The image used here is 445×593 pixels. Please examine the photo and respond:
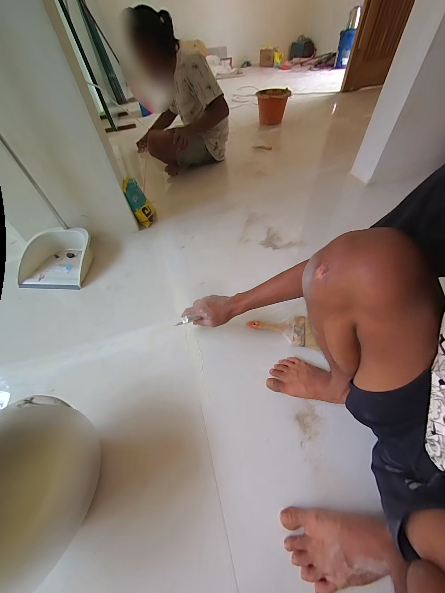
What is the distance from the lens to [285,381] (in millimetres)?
542

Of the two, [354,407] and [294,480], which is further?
[294,480]

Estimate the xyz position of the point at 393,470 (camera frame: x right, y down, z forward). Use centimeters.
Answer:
(28.2, 28.8, 36.3)

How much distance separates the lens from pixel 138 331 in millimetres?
662

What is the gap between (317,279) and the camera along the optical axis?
24.8 cm

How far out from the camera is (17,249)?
3.518 ft

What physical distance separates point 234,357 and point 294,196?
113.7cm

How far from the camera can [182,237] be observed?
3.327 feet

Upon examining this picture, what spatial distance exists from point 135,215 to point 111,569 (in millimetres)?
1070

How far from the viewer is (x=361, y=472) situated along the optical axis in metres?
0.43

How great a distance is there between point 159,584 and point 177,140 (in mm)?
1601

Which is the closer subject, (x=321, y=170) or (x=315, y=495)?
(x=315, y=495)

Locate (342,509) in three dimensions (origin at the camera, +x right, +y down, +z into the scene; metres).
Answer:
(0.221, 0.391, 0.403)

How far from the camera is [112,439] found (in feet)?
1.64

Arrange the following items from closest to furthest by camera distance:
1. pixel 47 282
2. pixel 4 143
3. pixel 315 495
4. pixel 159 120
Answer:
pixel 315 495 → pixel 4 143 → pixel 47 282 → pixel 159 120

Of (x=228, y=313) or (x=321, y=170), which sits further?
(x=321, y=170)

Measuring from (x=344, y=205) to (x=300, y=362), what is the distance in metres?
1.21

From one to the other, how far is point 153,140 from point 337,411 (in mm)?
1487

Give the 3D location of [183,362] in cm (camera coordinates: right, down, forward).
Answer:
(-11.0, 18.5, 61.3)

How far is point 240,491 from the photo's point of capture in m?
0.44

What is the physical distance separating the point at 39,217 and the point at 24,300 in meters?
0.34

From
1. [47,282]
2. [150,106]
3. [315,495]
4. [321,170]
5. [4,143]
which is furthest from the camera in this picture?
[150,106]

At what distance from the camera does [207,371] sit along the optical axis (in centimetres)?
60.0
